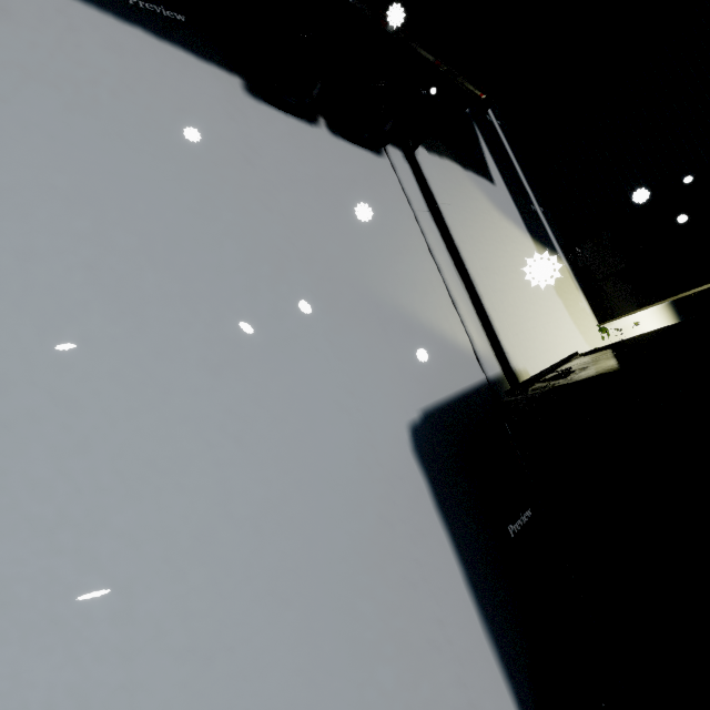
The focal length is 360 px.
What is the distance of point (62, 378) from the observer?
2641 millimetres

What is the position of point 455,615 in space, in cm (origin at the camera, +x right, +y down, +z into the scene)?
(109, 283, 386)

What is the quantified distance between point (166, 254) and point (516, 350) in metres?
5.13

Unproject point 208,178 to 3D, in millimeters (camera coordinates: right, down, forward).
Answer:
(-1629, -1961, 3934)

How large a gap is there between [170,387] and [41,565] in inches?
54.2

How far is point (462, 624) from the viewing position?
12.7 ft

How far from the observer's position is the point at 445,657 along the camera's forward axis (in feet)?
11.9

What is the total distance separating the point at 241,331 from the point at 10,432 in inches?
71.8

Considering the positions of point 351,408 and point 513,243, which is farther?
point 513,243

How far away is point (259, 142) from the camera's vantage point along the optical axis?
4.54 metres

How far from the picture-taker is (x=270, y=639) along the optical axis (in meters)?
2.83

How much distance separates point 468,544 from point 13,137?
19.9 ft

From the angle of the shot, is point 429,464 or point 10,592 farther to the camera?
point 429,464

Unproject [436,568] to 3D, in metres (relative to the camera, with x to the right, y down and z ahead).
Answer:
(0.90, 2.36, 3.92)

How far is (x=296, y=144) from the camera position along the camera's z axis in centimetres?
493

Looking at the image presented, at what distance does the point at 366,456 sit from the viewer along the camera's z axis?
3.89 metres

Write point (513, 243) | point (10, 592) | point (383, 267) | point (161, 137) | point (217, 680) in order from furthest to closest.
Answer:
point (513, 243) → point (383, 267) → point (161, 137) → point (217, 680) → point (10, 592)

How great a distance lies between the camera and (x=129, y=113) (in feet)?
12.0

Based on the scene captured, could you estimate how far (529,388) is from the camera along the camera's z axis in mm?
3578

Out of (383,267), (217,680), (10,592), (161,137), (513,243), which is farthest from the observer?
(513,243)

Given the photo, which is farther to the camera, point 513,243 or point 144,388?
point 513,243

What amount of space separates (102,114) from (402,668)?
19.9 feet

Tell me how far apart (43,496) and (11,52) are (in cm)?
392
